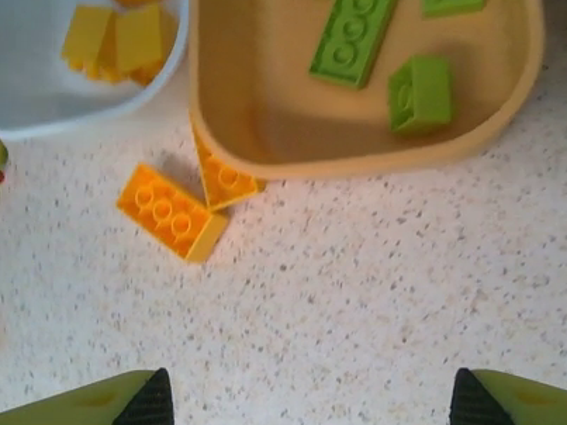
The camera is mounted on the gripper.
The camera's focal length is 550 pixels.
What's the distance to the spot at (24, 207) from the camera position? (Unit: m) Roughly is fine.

approximately 0.40 meters

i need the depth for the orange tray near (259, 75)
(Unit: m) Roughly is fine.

approximately 0.32 meters

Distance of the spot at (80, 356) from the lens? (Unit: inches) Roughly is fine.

approximately 14 inches

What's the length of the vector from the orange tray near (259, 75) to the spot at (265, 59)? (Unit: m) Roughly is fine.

approximately 0.01 meters

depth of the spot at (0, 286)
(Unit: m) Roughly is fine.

approximately 0.39 meters

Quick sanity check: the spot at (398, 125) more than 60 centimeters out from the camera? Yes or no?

no

